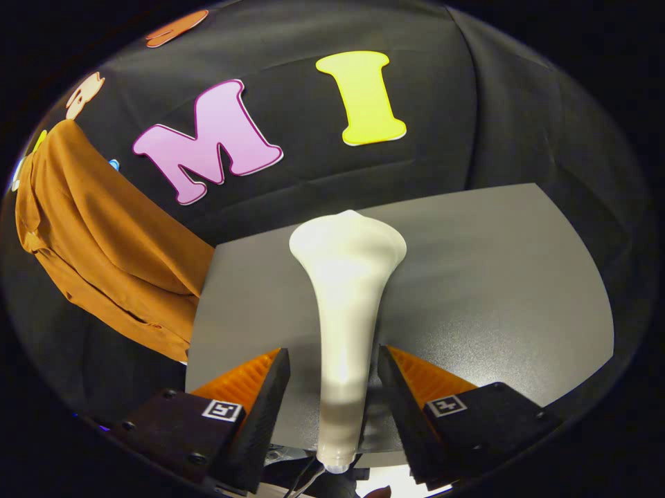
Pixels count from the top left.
- Which would the camera see as farther away: pixel x=240, y=417 or pixel x=468, y=365?
- pixel x=468, y=365
- Would pixel x=264, y=255 be farther from the viewpoint than pixel x=427, y=353?
- yes
- Distance of the grey table at x=507, y=290 from the lens?
- ~157 mm
- Estimate the distance from the camera to pixel x=395, y=189.
- ~637 mm
- How far off is pixel x=370, y=177 from whoever took this picture?
- ~596 mm
- Can you measure pixel x=468, y=365 to pixel x=427, y=353?
- ~39 mm
